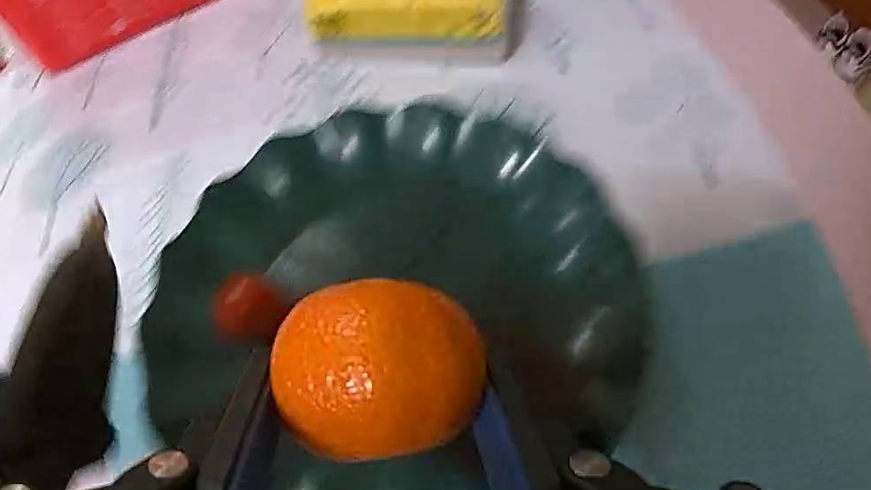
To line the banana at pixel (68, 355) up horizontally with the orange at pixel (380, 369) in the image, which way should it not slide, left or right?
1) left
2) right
1
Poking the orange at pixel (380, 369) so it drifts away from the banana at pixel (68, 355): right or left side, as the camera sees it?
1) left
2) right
1
